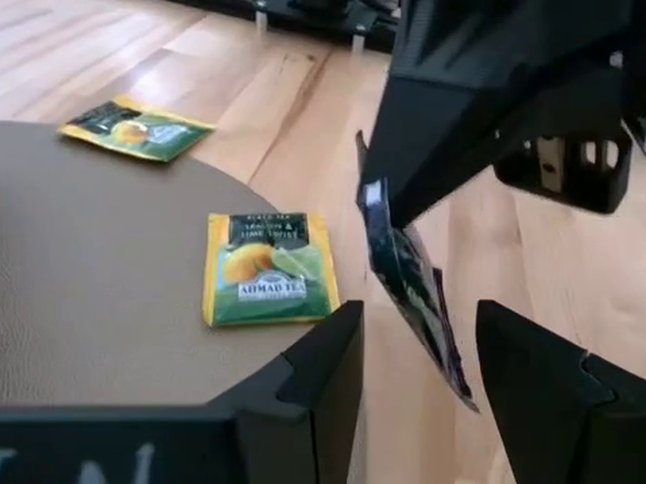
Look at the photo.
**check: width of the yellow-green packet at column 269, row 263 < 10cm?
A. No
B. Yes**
B

